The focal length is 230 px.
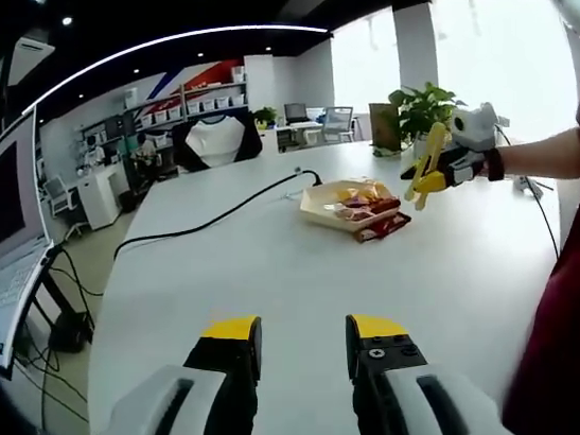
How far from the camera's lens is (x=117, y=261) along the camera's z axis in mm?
365

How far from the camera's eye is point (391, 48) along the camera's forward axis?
2179mm

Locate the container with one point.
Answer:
(312, 210)

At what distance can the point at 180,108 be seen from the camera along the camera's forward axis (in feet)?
12.555

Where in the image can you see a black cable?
[216,219]

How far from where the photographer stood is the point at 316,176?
57.2 centimetres

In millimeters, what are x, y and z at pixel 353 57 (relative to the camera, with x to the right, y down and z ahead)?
(1007, -2667, 2912)

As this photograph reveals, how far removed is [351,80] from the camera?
3.157 metres

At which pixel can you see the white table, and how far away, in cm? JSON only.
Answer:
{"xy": [279, 275], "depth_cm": 31.0}

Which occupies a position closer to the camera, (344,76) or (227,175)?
(227,175)

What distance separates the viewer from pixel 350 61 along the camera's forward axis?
3007 mm

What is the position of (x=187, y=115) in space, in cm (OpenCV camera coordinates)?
(-214.6, -208.7, 390.2)

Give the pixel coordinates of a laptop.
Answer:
(2, 210)

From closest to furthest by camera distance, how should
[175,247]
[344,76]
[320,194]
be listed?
[175,247] → [320,194] → [344,76]

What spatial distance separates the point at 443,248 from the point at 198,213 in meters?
0.544

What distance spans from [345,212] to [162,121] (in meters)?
4.785

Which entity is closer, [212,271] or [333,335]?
[333,335]

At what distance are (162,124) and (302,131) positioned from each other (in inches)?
118.85

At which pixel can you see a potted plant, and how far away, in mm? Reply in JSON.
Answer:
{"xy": [421, 109], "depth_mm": 737}

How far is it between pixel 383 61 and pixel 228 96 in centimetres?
318.2

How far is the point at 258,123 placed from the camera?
296.3cm

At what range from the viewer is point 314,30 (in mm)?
2866
